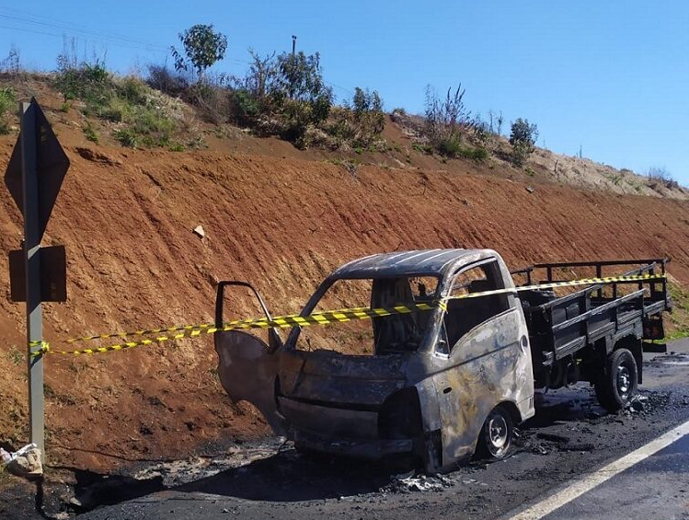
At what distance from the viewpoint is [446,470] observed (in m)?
6.37

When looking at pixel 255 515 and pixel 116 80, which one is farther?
pixel 116 80

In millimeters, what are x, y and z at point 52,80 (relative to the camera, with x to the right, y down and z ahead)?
(-5951, -3662, 15404)

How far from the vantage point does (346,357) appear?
650cm

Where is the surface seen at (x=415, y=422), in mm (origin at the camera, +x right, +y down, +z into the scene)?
(584, 1342, 6148)

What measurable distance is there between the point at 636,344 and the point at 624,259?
1450cm

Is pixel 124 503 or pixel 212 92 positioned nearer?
pixel 124 503

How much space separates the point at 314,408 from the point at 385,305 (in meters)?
1.57

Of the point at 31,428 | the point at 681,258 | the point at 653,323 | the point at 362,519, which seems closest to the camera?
the point at 362,519

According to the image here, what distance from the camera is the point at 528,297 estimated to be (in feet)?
31.3

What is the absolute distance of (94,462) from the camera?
6835 millimetres

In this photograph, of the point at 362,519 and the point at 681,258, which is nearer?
the point at 362,519

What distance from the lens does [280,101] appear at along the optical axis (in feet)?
60.6

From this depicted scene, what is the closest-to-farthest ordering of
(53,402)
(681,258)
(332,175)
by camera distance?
(53,402) < (332,175) < (681,258)

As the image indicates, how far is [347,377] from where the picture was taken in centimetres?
636

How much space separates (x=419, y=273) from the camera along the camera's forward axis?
275 inches

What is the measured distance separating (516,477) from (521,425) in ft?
6.20

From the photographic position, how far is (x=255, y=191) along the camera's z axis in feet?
44.8

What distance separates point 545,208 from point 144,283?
15.1 meters

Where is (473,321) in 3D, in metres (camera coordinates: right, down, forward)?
(1.35, 0.65, 7.84)

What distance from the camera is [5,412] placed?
7.05 meters

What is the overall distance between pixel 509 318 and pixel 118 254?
18.5ft

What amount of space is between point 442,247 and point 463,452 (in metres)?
10.0
